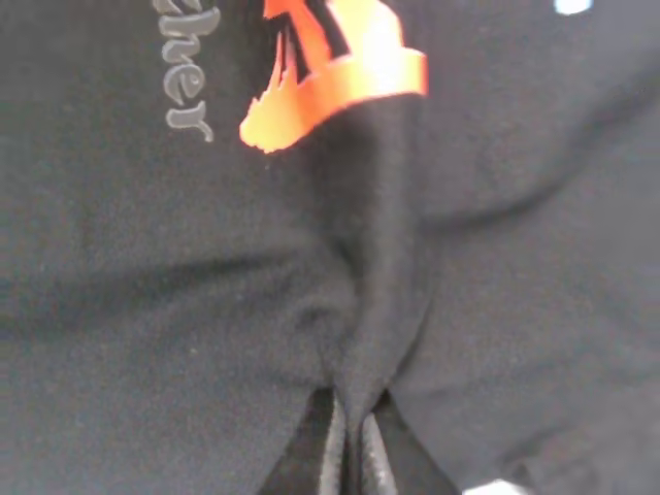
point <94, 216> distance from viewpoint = 16 cm
